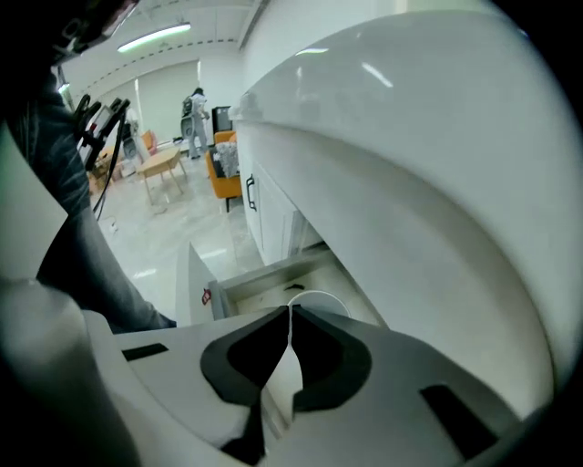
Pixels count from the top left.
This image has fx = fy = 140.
**Where along the depth axis is the drawer at (260,281), counting from the camera in meters? Round it.**
0.21

**Give me the depth of the surface at (413,184). Report lengths in meters. Round it.**
0.05

**How far is it from the surface at (195,255) over to the surface at (230,127) in meters? Round it.**
3.91

**Quick one: depth of the surface at (329,223) in meters? Round it.**
0.13

